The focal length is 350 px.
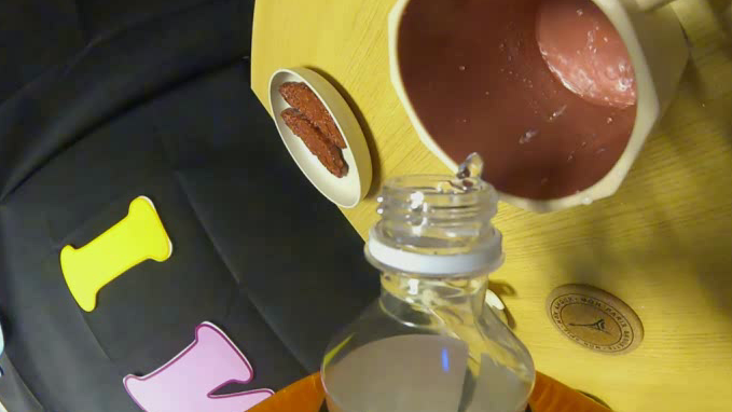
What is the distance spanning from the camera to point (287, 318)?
60.6 cm

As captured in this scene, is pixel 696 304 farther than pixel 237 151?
No

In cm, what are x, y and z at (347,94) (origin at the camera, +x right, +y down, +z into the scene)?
(-2.2, -13.0, 34.6)

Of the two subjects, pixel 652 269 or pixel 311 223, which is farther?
pixel 311 223

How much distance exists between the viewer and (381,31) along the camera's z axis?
247 mm

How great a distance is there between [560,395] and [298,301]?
576mm

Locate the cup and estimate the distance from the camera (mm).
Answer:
(528, 77), 129 mm

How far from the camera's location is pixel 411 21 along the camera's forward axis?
3.67 inches

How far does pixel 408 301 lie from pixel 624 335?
9.94 inches

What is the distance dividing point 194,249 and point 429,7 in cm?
67.0

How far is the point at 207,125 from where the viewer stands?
0.75m

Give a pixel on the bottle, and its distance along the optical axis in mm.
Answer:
(430,362), 82 mm

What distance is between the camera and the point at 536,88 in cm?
12.9

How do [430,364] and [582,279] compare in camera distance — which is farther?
[582,279]

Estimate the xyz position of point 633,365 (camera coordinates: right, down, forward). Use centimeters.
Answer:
(23.5, 16.6, 21.9)

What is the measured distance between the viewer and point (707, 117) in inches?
3.69

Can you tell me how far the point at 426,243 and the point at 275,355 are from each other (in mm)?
606

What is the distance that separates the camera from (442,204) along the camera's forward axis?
3.19 inches

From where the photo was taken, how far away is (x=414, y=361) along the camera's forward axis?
0.08 m
